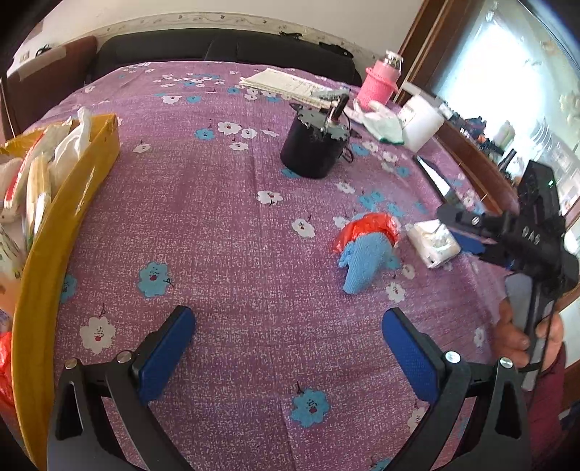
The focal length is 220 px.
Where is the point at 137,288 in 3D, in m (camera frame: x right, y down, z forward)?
(-0.090, 0.026, 0.109)

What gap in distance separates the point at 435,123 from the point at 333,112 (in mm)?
297

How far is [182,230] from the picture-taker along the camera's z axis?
0.463ft

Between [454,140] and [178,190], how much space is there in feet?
3.807

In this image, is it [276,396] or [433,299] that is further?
[433,299]

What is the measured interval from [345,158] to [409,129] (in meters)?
0.213

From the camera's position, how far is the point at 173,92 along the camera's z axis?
274 mm

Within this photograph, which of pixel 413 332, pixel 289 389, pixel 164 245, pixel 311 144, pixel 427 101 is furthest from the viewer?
pixel 427 101

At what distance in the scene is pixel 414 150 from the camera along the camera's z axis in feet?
1.236

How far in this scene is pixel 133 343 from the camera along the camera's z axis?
90 millimetres

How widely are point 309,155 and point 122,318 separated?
0.650 ft

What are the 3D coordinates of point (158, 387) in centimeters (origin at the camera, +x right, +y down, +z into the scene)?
(-4.9, 5.4, 6.0)

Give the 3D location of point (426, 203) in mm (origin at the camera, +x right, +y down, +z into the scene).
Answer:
(198, -59, 273)

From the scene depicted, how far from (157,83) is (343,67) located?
1376mm

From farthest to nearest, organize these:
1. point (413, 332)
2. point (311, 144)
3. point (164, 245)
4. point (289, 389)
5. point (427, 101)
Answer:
point (427, 101), point (311, 144), point (164, 245), point (289, 389), point (413, 332)

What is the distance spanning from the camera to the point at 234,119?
0.248m

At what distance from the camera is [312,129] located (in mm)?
178

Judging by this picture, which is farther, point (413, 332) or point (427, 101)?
point (427, 101)

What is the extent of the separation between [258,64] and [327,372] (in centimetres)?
151.4

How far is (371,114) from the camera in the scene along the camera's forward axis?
1.182 ft

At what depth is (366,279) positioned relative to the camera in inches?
5.61

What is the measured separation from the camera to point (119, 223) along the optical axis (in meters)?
0.127
